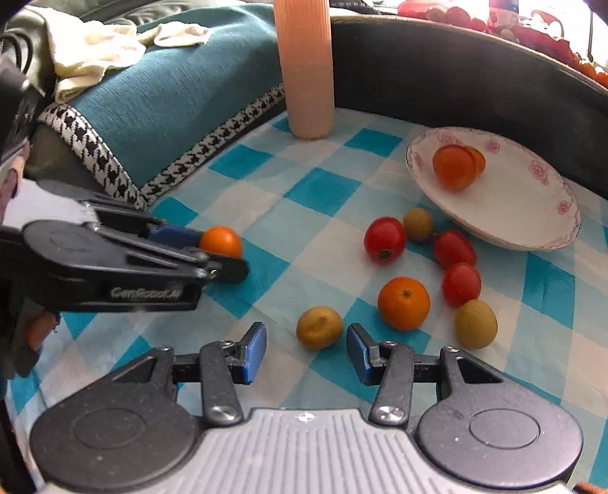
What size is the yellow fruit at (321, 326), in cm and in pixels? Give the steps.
True size: about 2.8 cm
Endpoints: (297, 338), (340, 317)
Apparent size = sqrt((340 - 297)^2 + (338 - 317)^2) = 48 px
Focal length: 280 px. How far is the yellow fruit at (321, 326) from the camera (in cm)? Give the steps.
Distance = focal length * true size / apparent size = 280 * 2.8 / 48 = 16.3 cm
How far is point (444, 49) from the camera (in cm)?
23.0
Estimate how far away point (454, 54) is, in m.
0.227
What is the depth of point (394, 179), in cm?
26.3
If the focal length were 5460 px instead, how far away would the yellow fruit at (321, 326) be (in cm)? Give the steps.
Distance = focal length * true size / apparent size = 5460 * 2.8 / 48 = 318.5 cm
